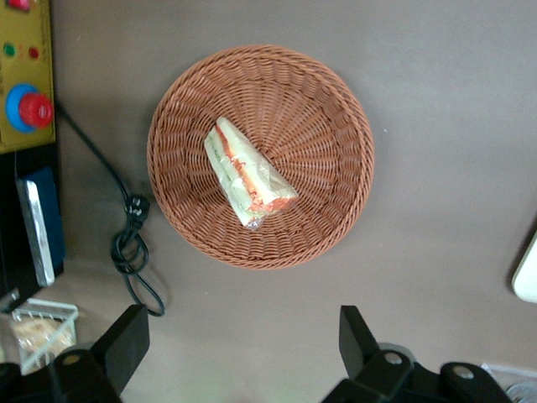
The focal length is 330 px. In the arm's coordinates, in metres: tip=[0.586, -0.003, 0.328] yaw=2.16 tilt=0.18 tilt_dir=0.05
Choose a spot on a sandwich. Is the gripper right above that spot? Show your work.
Sandwich: at (249, 175)
Going straight down, the gripper lands at: (276, 192)
Offset right in the picture ~ -0.030 m
Offset up in the picture ~ 0.018 m
Picture right, in the arm's axes = (cos(yaw), sin(yaw)) = (cos(2.16), sin(2.16)) = (-0.556, 0.831)
Picture up, in the arm's axes = (-sin(yaw), cos(yaw)) = (-0.831, -0.556)
Move = offset right * picture right + offset up * picture up = -0.030 * (-0.556, 0.831) + 0.018 * (-0.831, -0.556) = (0.002, -0.035) m
Target = tip + move = (0.586, -0.003) + (0.002, -0.035) = (0.588, -0.038) m
Distance to move = sqrt(0.002**2 + (-0.035)**2) = 0.035 m
Lined up (within 0.02 m)? 0.035 >= 0.02, so no
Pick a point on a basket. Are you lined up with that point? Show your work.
Basket: at (335, 110)
Going straight down, the gripper lands at: (276, 192)
Offset right in the picture ~ 0.070 m
Offset up in the picture ~ 0.085 m
Picture right, in the arm's axes = (cos(yaw), sin(yaw)) = (cos(2.16), sin(2.16)) = (-0.556, 0.831)
Picture up, in the arm's axes = (-sin(yaw), cos(yaw)) = (-0.831, -0.556)
Move = offset right * picture right + offset up * picture up = 0.070 * (-0.556, 0.831) + 0.085 * (-0.831, -0.556) = (-0.110, 0.011) m
Target = tip + move = (0.586, -0.003) + (-0.110, 0.011) = (0.476, 0.008) m
Distance to move = sqrt((-0.110)**2 + 0.011**2) = 0.111 m
Lined up (within 0.02 m)? 0.111 >= 0.02, so no
